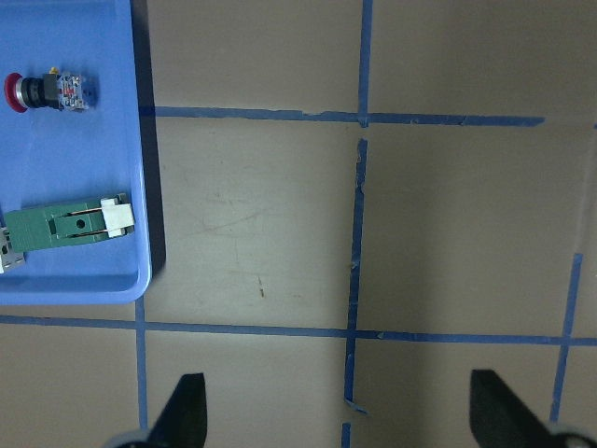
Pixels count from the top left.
Range to point <69, 370>? No need to be exact. About 507 mm
Compute the norm of the vector from point <575, 113> to point <556, 345>. No need to be exact. About 255 mm
So how far is point <64, 63> from point <90, 350>? No need to be exact. About 318 mm
